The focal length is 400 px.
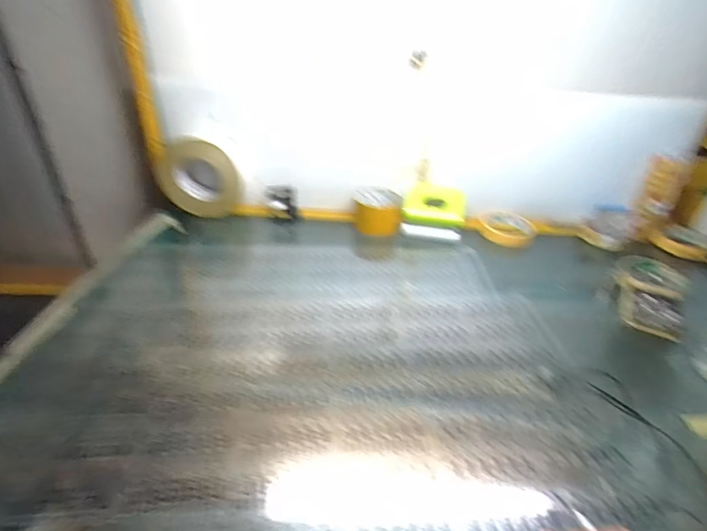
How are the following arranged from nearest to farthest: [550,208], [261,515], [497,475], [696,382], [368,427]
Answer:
[261,515]
[497,475]
[368,427]
[696,382]
[550,208]

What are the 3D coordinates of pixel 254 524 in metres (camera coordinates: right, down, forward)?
(-0.077, 0.199, 0.306)

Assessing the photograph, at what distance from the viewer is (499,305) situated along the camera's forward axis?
1.794 ft

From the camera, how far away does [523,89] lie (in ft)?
2.860

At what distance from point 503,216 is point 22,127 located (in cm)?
99.1

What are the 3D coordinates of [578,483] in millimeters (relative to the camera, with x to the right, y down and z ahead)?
(194, 188, 343)

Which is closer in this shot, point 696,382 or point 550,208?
point 696,382

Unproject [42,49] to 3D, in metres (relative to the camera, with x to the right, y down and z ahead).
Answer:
(-0.546, -0.380, 0.697)

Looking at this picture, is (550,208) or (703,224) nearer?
(703,224)

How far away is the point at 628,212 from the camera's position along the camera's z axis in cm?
72.6

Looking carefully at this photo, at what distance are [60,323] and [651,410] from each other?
0.793 meters

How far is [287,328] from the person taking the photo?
493mm

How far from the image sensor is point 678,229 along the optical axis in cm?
78.7

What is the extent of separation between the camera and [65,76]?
714mm

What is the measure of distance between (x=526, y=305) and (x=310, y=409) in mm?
332

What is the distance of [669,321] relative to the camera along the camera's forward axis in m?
0.515

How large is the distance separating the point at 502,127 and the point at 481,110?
0.073 m

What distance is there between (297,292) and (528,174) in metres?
0.627

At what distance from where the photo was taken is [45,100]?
0.757 meters

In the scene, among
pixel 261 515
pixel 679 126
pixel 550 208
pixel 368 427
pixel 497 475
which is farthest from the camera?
pixel 550 208

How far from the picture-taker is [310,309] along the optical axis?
52.4 cm

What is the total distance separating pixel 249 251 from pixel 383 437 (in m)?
0.516
